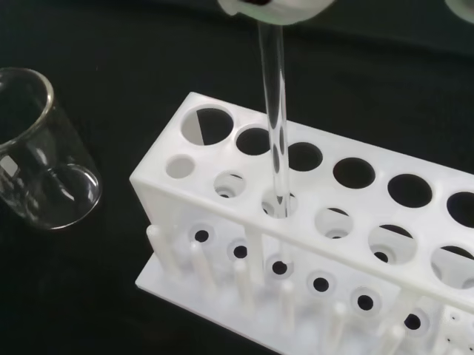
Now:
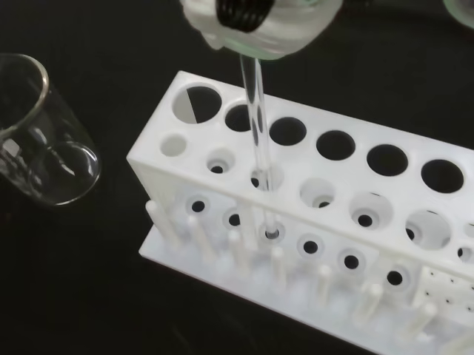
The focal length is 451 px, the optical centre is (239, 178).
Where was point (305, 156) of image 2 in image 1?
[321, 183]
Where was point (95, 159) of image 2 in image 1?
[96, 184]
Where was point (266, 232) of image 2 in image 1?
[274, 267]
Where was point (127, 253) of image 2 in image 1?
[122, 284]
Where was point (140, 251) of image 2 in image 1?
[136, 282]
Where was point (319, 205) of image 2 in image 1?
[333, 238]
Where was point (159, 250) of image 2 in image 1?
[157, 281]
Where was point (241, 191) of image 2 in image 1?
[252, 217]
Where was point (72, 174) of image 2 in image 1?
[72, 199]
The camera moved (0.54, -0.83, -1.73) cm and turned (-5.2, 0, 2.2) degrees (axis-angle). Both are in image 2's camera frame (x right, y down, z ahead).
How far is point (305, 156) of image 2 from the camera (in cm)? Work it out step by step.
Match in image 1: (321, 183)
Lens distortion: small
Without the rotation = (321, 183) rotated by (5.2, 0, -2.2) degrees = (321, 139)
Disparity in y = 139 - 156 = -17 px
Pixels from centre = 139 - 178 = -39 px
Depth = (focal length · move down - pixels from centre · move ahead) / disparity = (451 · (-0.83) - (-39) · (-1.73)) / (-17) = (-374.33 - 67.47) / (-17) = -441.8 / (-17) = 26.0 cm
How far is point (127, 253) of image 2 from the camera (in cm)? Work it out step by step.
Match in image 1: (122, 284)
Lens distortion: small
Without the rotation = (122, 284) rotated by (5.2, 0, -2.2) degrees = (127, 246)
Disparity in y = 246 - 253 = -7 px, too small to triangulate
Depth by eye ≈ 33.4 cm
